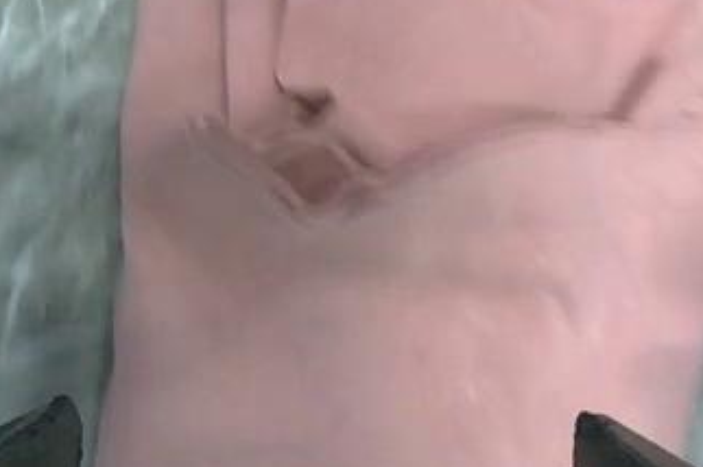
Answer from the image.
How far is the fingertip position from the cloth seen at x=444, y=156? 121 mm
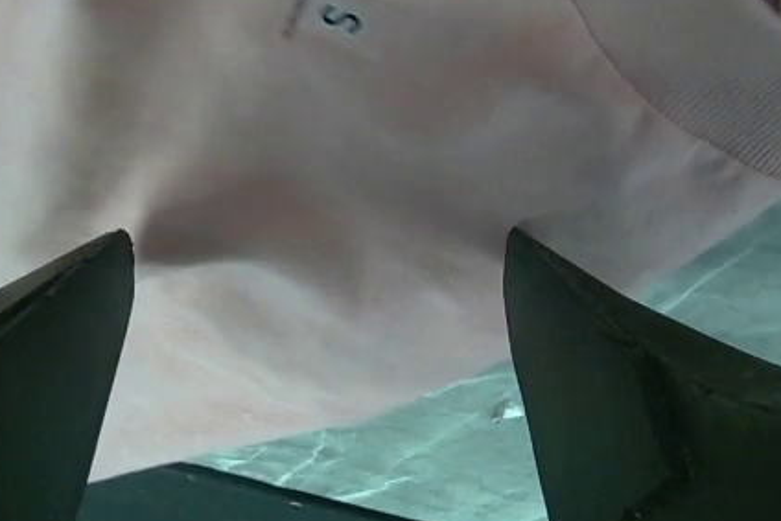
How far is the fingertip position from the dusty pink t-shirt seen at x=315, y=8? 50 mm
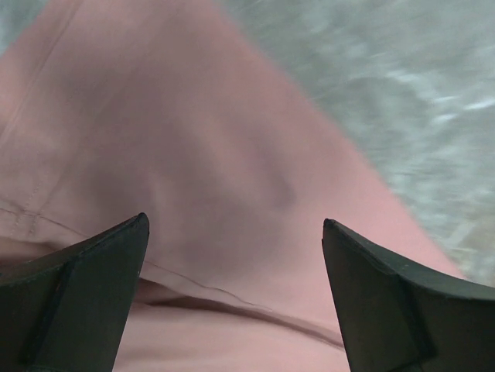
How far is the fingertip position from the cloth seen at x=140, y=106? 71 mm
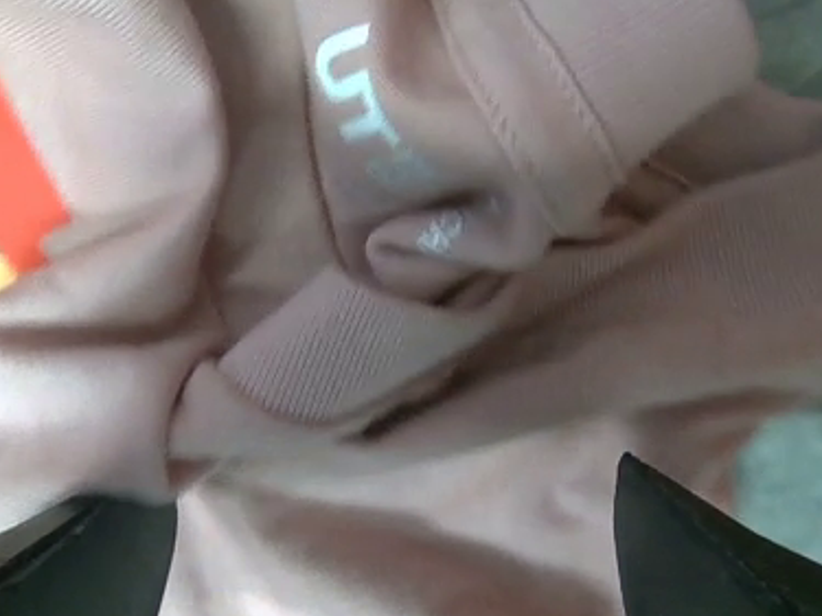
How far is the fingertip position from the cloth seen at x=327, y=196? 49 mm
